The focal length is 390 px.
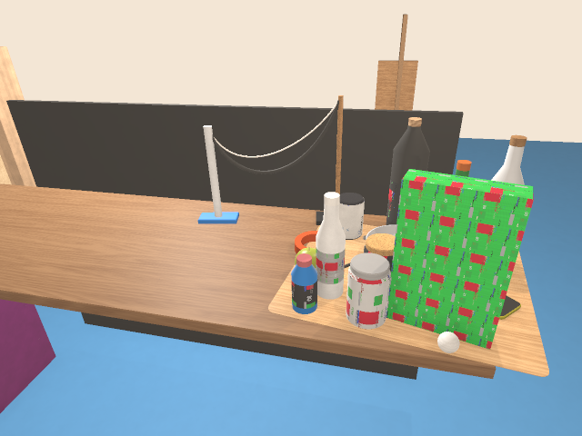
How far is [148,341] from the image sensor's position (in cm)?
203.0

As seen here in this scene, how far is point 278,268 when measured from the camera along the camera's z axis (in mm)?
949

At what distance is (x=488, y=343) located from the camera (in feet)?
2.302

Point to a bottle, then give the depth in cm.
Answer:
[304,285], 76.7 cm

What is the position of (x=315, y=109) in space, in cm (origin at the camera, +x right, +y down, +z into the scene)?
(8.1, -36.6, 132.5)

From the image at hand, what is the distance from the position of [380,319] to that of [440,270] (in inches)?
5.90

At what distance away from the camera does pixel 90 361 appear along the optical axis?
1.921 metres

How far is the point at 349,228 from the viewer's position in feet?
3.397

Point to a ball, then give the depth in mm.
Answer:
(448,341), 684 mm

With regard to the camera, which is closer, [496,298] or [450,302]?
[496,298]

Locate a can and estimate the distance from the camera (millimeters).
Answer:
(351, 214), 1016 millimeters

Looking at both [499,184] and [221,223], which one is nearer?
[499,184]

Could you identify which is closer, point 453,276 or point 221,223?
point 453,276

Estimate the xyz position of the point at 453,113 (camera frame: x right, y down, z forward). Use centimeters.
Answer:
(50.8, -32.6, 123.1)

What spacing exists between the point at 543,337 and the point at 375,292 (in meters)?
1.761

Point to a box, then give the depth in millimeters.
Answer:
[456, 252], 658 millimeters

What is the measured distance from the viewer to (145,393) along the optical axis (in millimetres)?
1747

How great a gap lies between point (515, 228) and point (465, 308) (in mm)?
177

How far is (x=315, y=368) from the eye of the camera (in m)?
1.848

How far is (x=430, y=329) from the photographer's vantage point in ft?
2.452

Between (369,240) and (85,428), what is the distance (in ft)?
4.962
